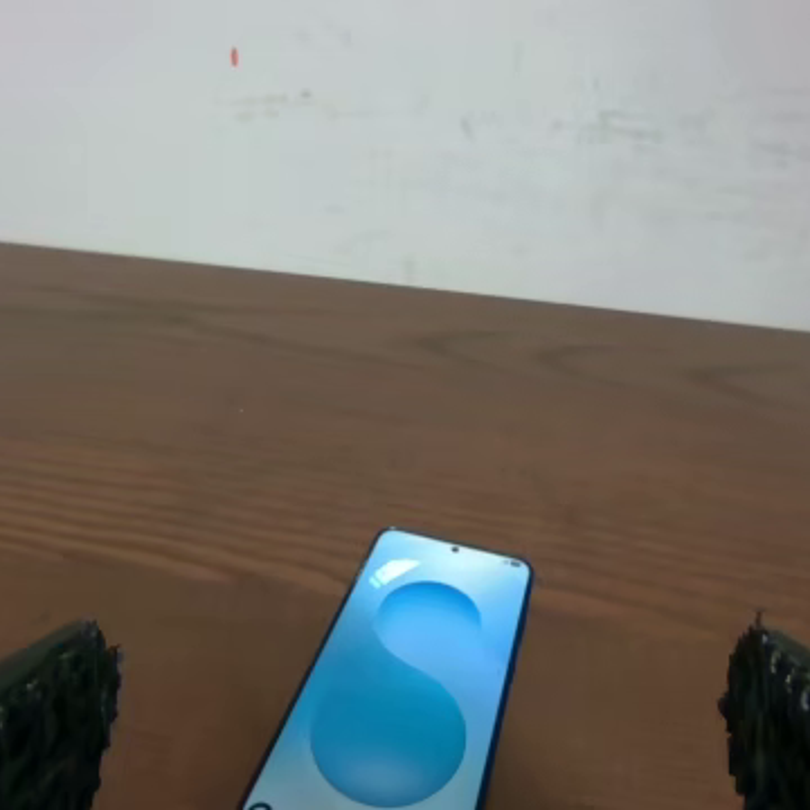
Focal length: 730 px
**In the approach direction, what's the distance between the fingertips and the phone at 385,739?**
0.11 meters.

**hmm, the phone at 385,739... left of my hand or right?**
Left.

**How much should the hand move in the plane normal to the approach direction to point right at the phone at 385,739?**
0.01 meters left; 0.15 meters down.

